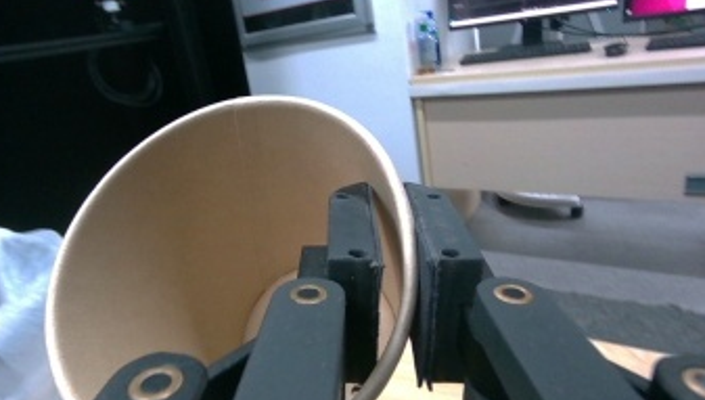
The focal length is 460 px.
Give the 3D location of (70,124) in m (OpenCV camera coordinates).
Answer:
(-0.901, -0.241, 1.426)

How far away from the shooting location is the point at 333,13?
1.58 metres

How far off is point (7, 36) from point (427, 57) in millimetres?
1271

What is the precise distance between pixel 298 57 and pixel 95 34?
0.69 metres

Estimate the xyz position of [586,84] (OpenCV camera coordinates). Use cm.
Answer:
(66.8, -32.9, 129.4)

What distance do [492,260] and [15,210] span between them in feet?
5.28

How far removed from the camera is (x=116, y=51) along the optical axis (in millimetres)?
1515

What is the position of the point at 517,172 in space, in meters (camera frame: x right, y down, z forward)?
(0.552, -0.091, 1.523)

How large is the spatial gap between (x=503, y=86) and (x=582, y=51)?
0.32 metres

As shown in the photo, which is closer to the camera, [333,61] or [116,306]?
[116,306]

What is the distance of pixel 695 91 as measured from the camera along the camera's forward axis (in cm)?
118.5

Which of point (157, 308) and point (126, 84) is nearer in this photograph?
point (157, 308)

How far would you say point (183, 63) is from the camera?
1.60 meters

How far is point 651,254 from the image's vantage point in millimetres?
1631

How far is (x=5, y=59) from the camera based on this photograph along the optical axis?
1229mm

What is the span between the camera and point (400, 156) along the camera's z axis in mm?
1714

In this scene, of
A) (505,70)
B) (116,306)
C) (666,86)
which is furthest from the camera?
(505,70)

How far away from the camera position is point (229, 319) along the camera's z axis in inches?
7.06

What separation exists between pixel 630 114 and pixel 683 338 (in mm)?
635

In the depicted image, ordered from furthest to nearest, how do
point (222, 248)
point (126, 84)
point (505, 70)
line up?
point (126, 84)
point (505, 70)
point (222, 248)

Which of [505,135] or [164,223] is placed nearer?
[164,223]

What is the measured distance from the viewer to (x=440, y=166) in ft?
5.44

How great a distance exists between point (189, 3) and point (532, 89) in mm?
1164
